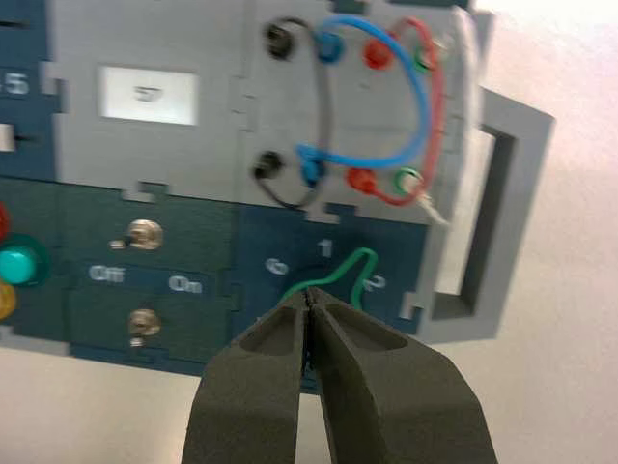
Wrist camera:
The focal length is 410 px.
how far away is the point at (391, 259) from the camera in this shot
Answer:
0.219m
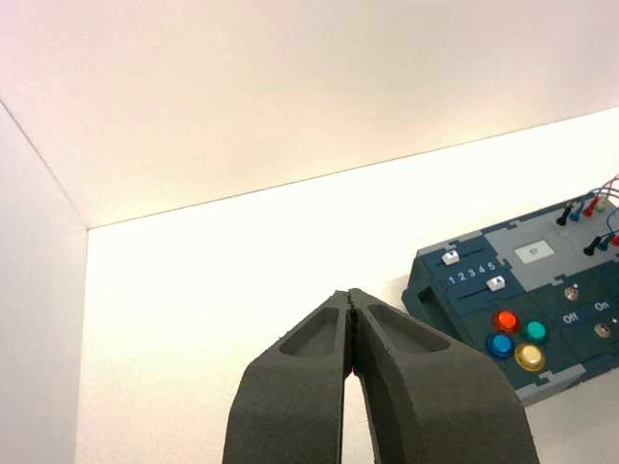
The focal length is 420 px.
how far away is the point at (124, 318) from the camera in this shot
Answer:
0.635m
